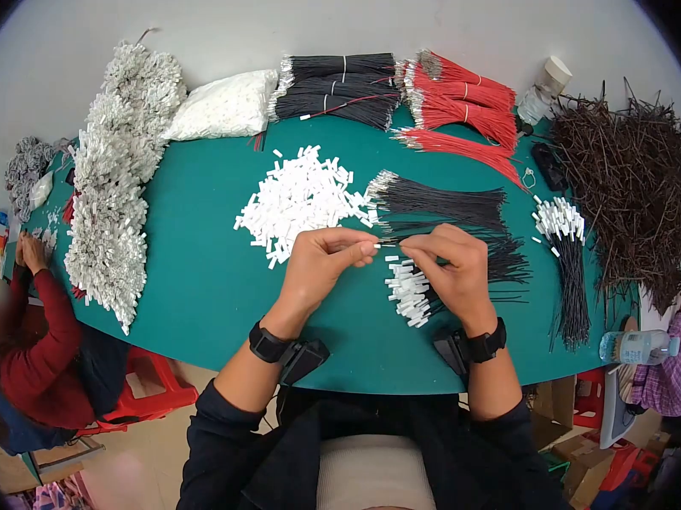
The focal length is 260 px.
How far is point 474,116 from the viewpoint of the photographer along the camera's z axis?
0.385 m

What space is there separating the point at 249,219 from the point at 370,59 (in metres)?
0.391

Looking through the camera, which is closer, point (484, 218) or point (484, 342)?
point (484, 342)

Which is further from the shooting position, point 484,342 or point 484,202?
point 484,202

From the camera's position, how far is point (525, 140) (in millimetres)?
420

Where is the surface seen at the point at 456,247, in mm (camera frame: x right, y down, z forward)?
(116, -7, 246)

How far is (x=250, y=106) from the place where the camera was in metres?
0.399

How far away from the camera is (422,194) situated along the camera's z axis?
1.260 ft

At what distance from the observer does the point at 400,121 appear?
427 millimetres

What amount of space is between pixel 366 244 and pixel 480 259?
0.426 feet

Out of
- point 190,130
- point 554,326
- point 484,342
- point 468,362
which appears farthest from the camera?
point 190,130

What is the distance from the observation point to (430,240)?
26.3 cm

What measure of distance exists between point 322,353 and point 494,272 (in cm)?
28.8

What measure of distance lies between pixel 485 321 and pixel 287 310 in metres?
0.225

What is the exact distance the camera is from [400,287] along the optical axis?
34.7cm

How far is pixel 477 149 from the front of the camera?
40.7 centimetres

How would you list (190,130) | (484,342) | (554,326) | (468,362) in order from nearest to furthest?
(484,342) < (468,362) < (554,326) < (190,130)

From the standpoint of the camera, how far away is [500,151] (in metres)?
0.411

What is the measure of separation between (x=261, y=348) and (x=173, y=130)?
1.484 ft

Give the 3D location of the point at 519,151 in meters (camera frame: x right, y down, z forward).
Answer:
(0.369, -0.214, 0.414)

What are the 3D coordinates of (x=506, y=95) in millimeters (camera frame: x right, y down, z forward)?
(350, -333, 387)

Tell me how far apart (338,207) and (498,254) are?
26.9 centimetres

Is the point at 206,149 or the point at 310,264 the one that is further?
the point at 206,149
